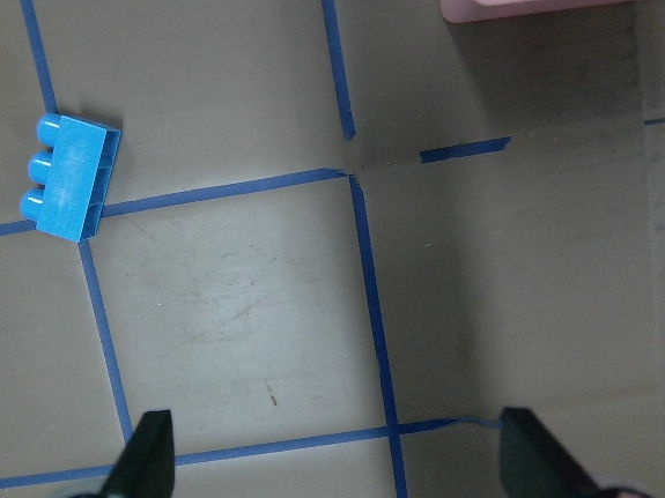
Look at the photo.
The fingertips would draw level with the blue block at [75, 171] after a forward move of 27 centimeters.
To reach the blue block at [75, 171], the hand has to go left.
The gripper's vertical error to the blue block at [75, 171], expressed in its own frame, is 7 centimeters up.
